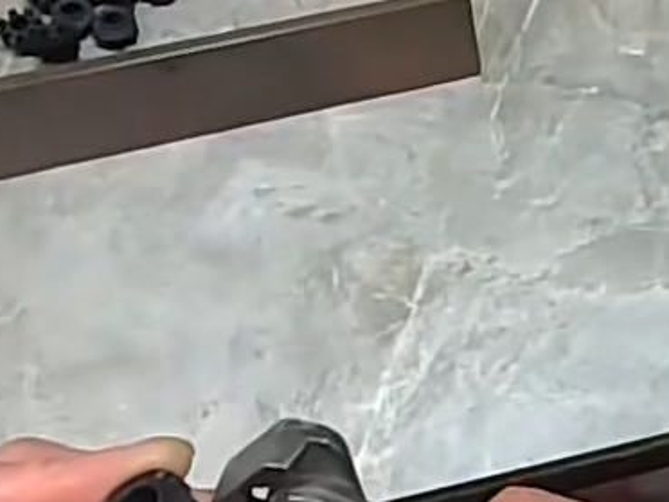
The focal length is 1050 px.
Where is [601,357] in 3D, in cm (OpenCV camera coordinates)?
(10.4, 4.1, 40.9)

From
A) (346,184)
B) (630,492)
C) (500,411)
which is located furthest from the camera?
(630,492)

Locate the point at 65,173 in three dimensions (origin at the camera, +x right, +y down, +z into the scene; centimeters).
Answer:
(-11.1, -3.3, 43.9)

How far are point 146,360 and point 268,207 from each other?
80mm

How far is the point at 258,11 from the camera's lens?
481 mm

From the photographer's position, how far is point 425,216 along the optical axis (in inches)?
17.07

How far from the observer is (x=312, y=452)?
0.203m

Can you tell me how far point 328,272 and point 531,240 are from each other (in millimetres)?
85

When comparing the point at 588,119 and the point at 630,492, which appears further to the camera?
the point at 630,492

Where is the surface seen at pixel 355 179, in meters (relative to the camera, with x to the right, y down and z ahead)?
(0.009, -0.031, 0.441)

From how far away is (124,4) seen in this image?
47.0cm

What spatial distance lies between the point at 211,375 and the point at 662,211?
7.81 inches

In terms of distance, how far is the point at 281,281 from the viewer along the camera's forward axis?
420mm

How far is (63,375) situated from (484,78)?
0.719 ft

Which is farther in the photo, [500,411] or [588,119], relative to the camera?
[588,119]

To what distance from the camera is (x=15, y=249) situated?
1.396ft

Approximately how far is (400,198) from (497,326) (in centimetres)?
6.7

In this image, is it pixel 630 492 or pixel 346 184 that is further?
pixel 630 492

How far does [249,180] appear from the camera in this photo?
0.442 meters

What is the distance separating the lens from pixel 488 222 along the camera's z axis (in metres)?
0.434

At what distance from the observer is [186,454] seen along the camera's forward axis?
0.219m

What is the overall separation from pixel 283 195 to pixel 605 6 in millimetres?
182

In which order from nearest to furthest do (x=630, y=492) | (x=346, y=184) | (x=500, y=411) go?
(x=500, y=411), (x=346, y=184), (x=630, y=492)
